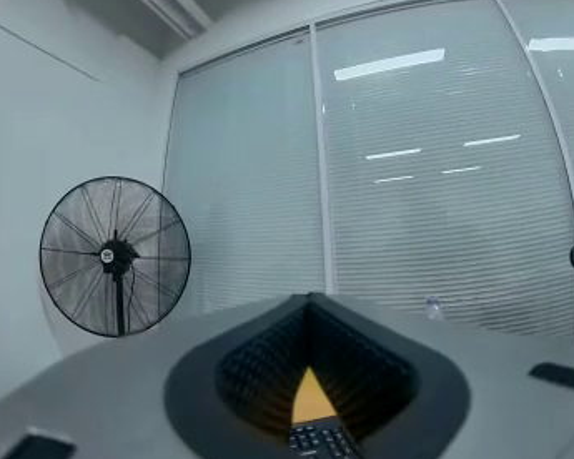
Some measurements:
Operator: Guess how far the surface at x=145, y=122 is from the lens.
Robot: 1.46 m
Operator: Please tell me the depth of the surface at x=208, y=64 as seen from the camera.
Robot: 1.37 m
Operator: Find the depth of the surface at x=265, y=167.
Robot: 1.21 m
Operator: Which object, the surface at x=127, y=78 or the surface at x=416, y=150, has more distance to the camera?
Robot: The surface at x=127, y=78
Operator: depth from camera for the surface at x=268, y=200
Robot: 1.20 m
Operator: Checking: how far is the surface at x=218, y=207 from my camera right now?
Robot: 1.30 m
